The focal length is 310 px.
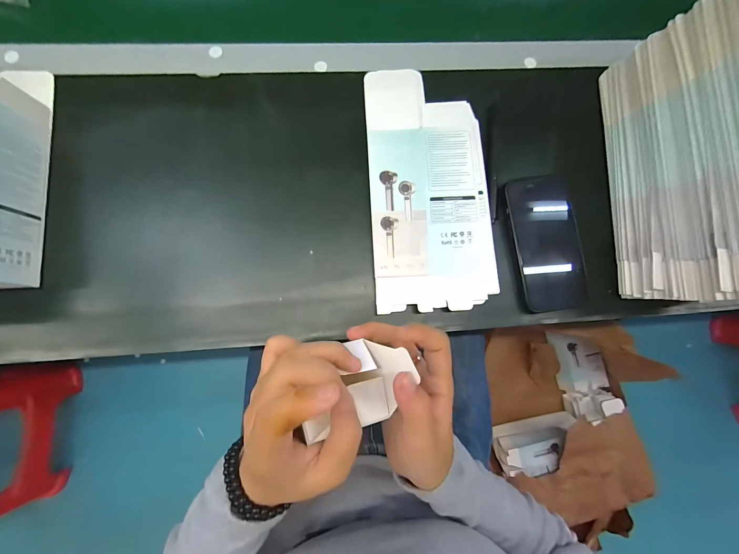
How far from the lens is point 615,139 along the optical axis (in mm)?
363

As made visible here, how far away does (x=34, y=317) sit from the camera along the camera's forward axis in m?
0.317

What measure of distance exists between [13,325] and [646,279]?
0.638m

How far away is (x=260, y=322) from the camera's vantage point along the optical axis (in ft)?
1.068

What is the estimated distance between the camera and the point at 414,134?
0.346 metres

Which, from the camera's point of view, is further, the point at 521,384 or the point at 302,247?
the point at 521,384

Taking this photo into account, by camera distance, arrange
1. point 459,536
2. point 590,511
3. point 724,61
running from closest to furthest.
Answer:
1. point 459,536
2. point 724,61
3. point 590,511

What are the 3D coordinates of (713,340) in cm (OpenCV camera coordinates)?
(118.0, 21.6, 108.2)

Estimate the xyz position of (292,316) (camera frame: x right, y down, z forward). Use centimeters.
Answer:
(-8.0, 4.1, 33.0)

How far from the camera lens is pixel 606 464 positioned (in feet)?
3.074

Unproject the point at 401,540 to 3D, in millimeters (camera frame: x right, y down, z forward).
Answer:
(24, 196, 235)

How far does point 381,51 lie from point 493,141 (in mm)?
167

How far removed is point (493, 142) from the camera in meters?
0.360

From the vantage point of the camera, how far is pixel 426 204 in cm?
33.4

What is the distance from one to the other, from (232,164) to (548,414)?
46.16 inches

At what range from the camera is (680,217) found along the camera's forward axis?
0.976ft

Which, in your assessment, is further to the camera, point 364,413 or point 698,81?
point 698,81

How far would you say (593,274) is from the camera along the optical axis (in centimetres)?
36.6

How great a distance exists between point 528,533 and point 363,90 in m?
0.467

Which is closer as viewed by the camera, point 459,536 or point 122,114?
point 459,536

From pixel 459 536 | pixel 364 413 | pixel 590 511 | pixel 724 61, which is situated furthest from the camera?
pixel 590 511

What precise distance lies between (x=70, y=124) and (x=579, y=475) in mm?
1310

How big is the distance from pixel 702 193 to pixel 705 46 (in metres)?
0.134
